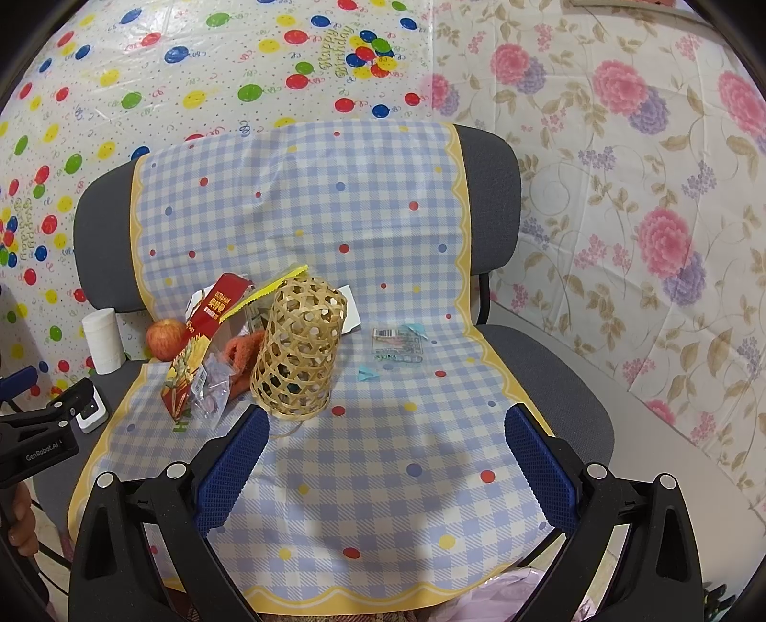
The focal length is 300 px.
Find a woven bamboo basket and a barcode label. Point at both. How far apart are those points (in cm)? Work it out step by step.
Woven bamboo basket: at (300, 347), depth ≈ 24.8 cm
Barcode label: at (198, 380), depth ≈ 28.8 cm
Difference in the image plane ≈ 15.0 cm
Depth difference = 28.8 − 24.8 = 4.0 cm
Straight-line distance = √(difference in the image plane² + depth difference²) = √(15.0² + 4.0²) = 15.5 cm
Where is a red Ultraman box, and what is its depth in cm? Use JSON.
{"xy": [201, 335], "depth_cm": 31.5}
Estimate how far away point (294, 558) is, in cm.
19.6
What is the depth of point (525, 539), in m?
0.20
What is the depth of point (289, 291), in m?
0.24
